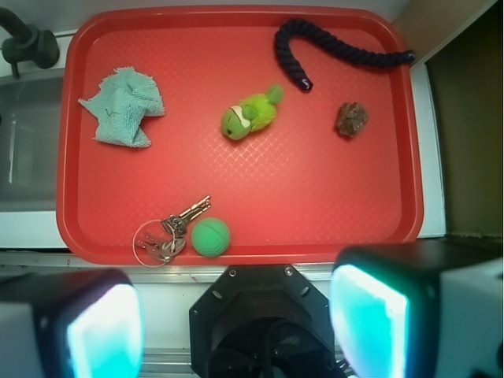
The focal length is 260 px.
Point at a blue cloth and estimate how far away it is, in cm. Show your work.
Position in the image: (121, 105)
Opposite edges: (98, 123), (160, 95)
Apparent span = √((160 − 98)² + (123 − 95)²) = 68 px
Physical span ≈ 7.6 cm
Depth = focal length × physical span ÷ apparent span = 260 × 7.6 ÷ 68 = 29.1 cm
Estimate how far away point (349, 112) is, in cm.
28.6
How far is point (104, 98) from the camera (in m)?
0.29
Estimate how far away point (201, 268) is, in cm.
28.3
